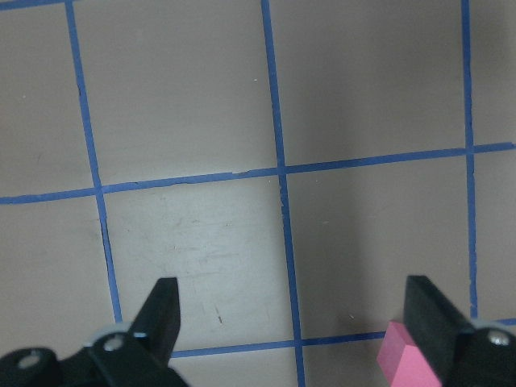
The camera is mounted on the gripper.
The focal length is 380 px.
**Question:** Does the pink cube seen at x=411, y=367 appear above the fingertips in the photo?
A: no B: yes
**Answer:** A

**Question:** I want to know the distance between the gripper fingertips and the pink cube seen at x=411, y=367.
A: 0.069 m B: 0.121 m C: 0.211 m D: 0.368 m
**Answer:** D

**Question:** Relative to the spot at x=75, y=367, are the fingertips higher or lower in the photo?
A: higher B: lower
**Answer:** A

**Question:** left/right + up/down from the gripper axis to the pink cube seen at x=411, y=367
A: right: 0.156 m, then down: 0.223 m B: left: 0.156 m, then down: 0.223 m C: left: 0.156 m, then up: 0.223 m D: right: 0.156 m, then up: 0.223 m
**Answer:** A

